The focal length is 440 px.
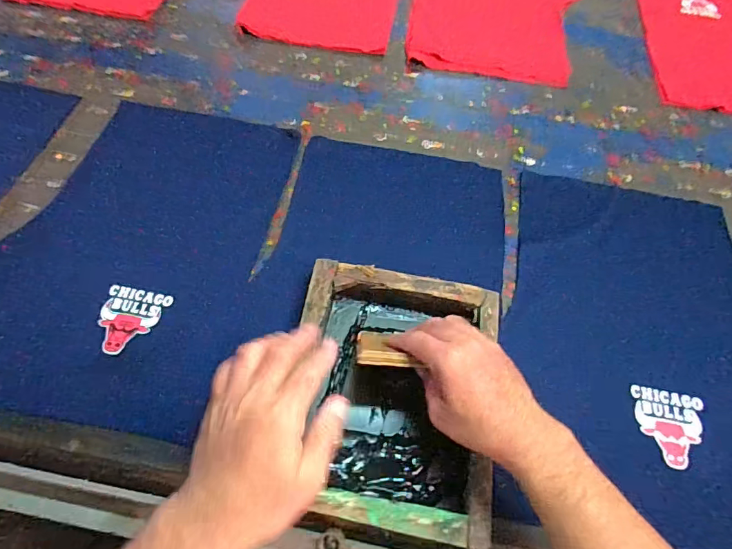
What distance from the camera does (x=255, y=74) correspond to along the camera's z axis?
0.765 metres

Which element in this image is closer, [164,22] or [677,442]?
[677,442]

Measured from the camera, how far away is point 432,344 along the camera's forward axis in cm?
41.2

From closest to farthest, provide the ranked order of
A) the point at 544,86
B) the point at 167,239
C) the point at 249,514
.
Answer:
the point at 249,514
the point at 167,239
the point at 544,86

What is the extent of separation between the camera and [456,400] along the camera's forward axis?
0.386 m

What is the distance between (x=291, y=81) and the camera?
0.763 m

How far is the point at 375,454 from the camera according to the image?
1.625 ft

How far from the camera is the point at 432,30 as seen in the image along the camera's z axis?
0.848 meters

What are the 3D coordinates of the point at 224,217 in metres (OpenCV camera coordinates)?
(-0.198, -0.081, 0.615)

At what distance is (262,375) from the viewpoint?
0.353 meters

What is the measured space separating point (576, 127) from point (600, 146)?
0.053 metres

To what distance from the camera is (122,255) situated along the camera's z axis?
58.2 cm

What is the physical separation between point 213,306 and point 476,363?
0.347m

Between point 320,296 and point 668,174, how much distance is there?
600 mm

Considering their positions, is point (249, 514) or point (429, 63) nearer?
point (249, 514)

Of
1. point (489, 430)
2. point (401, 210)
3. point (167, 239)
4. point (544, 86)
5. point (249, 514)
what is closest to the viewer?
point (249, 514)

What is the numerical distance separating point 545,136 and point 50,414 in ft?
2.635

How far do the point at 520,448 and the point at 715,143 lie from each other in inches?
26.85

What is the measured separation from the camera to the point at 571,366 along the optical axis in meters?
0.621

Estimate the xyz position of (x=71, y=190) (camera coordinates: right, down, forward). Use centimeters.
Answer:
(-42.5, -12.1, 62.9)

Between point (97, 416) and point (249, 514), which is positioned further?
point (97, 416)

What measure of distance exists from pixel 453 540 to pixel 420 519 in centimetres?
3.4

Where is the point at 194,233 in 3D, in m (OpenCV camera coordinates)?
(-0.233, -0.056, 0.596)
